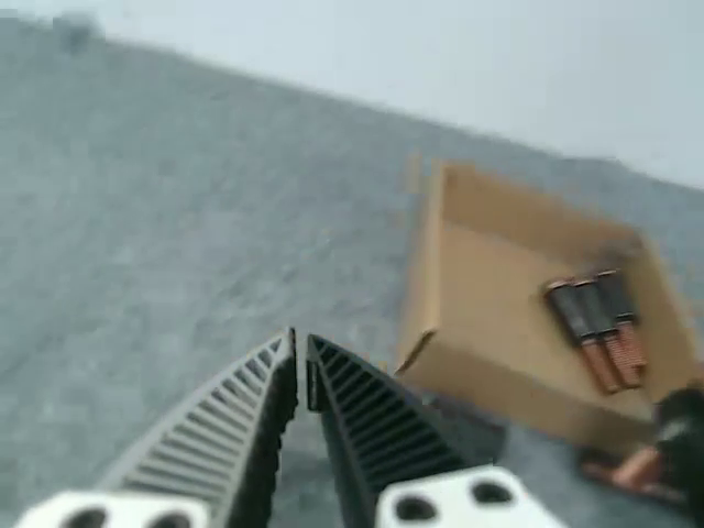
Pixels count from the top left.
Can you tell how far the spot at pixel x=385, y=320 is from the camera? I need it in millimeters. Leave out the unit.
294
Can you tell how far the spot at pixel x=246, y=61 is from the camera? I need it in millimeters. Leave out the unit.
481
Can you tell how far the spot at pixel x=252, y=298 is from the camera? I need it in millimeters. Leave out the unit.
279
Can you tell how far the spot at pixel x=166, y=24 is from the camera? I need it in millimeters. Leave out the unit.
460
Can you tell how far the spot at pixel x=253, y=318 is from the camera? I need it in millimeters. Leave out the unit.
269
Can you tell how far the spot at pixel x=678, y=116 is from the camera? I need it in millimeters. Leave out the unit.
506
